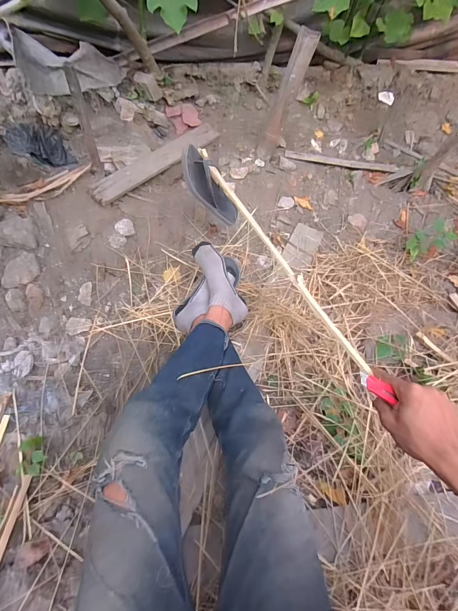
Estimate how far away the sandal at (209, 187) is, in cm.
90.0
